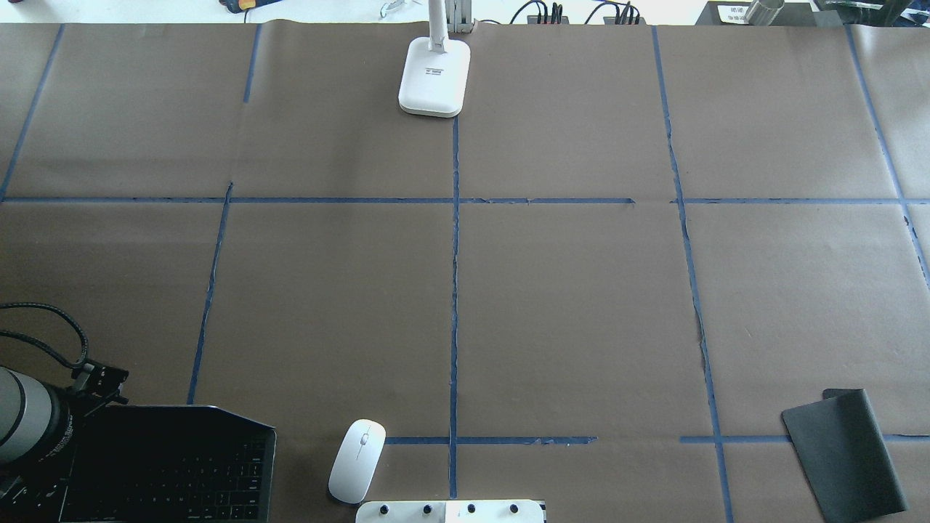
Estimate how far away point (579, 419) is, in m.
0.77
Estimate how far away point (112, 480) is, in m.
0.72
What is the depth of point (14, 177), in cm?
89.7
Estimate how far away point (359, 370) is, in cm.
79.1
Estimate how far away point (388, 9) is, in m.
1.19
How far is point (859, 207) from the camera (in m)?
0.90
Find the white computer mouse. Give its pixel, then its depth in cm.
(362, 445), 72.9 cm
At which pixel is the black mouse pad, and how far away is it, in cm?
(841, 451), 75.5 cm
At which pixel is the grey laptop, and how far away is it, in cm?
(130, 464), 73.1 cm
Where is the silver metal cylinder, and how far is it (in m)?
(762, 12), 1.078 m
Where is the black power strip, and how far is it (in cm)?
(556, 15), 111.2 cm
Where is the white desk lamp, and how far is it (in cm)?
(433, 83), 95.7 cm
